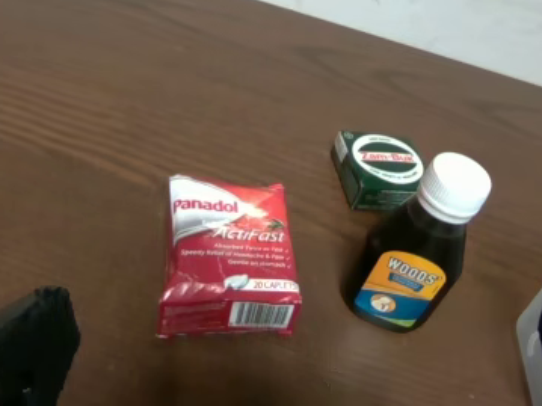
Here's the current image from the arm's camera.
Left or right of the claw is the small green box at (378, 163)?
The small green box at (378, 163)? right.
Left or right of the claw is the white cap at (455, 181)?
The white cap at (455, 181)? right.
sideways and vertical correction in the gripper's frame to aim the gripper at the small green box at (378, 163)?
It's 6.0 cm to the right and 10.4 cm down.
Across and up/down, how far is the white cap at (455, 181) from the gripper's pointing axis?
Aligning the claw with the white cap at (455, 181) in the tool frame takes 7.3 cm to the right and 4.5 cm down.
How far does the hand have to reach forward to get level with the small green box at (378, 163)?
It's 24.3 cm.
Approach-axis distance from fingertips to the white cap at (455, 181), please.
12.1 cm from the fingertips.
